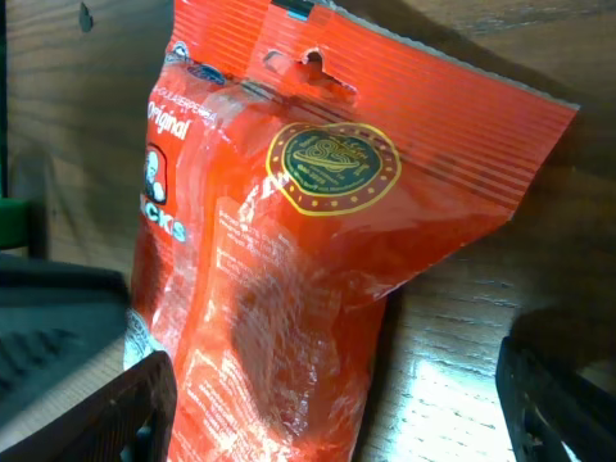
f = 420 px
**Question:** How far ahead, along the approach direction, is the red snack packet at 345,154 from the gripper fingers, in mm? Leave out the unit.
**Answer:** 14

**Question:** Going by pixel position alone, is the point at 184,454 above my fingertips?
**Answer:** no

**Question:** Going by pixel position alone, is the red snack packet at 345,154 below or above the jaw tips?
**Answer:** above

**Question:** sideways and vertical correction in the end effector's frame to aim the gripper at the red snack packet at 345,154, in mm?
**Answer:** 4 to the right, 49 up

